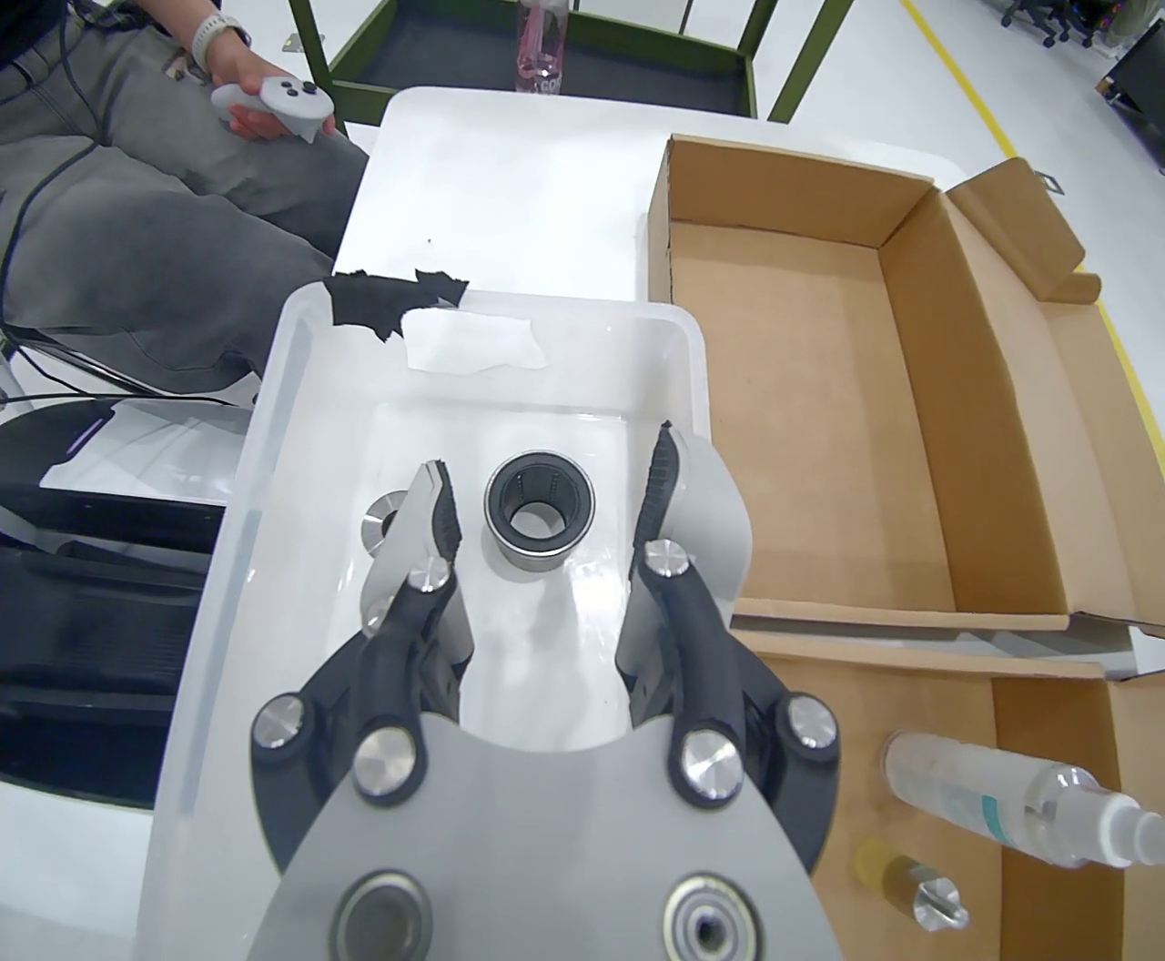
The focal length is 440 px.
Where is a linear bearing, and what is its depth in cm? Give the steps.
Location: (537, 552)
Endpoints: (514, 458), (566, 556)
Apparent span = √((566 - 514)² + (556 - 458)²) = 111 px
Real span ≈ 5.3 cm
Depth = focal length · real span / apparent span = 440 · 5.3 / 111 = 21.0 cm
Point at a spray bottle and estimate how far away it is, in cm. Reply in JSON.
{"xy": [991, 801], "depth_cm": 16.4}
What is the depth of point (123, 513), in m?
0.500
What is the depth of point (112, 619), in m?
0.484
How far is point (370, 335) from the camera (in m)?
0.229
